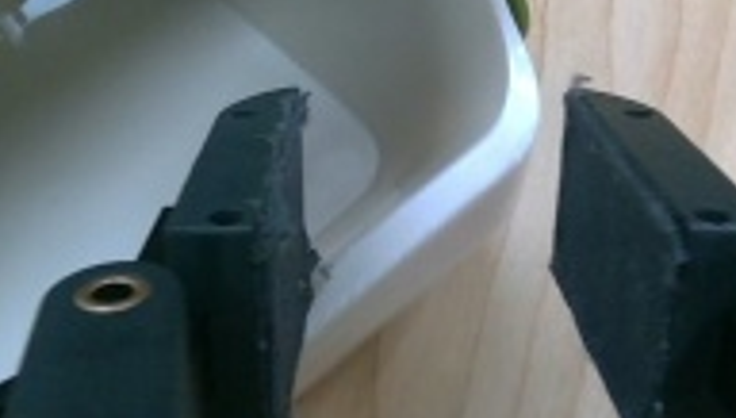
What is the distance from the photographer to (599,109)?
0.10 metres

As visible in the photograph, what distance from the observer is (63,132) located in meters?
0.20

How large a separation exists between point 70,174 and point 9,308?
0.108ft

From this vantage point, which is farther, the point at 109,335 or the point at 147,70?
the point at 147,70

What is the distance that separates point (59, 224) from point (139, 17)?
57 millimetres

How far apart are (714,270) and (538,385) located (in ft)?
0.29

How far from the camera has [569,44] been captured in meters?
0.20

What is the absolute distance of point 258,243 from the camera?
80 mm

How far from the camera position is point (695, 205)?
0.08 m

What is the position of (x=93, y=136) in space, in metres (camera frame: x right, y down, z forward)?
(-0.064, -0.017, 0.196)

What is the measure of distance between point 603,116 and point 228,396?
0.05 meters

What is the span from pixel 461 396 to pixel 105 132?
0.336 ft

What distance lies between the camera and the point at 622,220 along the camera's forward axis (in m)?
0.09

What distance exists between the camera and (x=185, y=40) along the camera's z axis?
0.20m

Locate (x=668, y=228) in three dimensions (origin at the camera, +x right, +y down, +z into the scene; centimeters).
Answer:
(2.9, 0.2, 8.0)

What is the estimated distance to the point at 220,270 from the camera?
80 millimetres

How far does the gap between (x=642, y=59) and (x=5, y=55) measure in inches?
6.14

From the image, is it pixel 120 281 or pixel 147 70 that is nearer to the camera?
pixel 120 281

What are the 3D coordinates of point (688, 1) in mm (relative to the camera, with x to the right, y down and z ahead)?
(81, -52, 206)

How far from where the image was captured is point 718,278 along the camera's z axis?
7.8 centimetres

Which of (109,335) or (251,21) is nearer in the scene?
(109,335)
